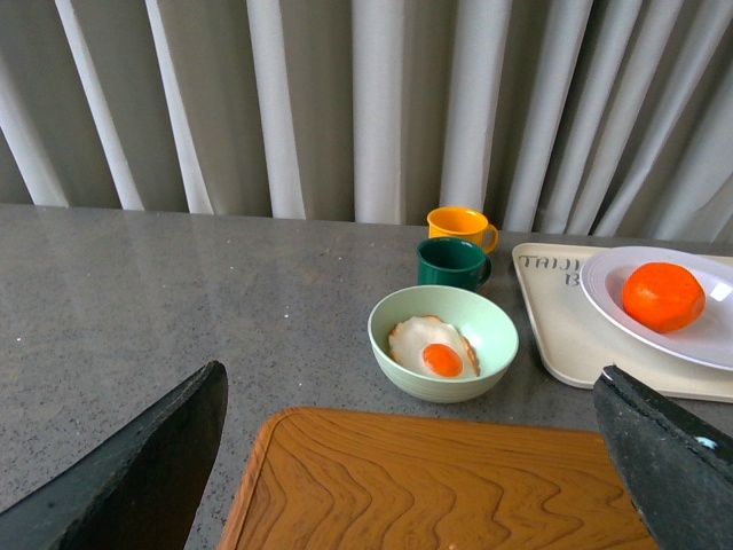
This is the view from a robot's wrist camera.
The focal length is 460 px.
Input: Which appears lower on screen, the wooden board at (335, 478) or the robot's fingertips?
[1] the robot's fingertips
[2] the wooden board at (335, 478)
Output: [2]
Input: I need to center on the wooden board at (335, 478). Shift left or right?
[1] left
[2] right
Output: [1]
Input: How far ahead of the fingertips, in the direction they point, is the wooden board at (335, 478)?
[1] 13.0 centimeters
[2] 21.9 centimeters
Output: [1]
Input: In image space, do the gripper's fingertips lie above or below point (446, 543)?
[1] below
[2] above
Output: [2]
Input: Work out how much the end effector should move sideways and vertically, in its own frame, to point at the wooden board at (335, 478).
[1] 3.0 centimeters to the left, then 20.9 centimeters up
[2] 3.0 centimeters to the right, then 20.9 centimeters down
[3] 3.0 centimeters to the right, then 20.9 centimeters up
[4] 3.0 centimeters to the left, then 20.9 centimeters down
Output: [4]
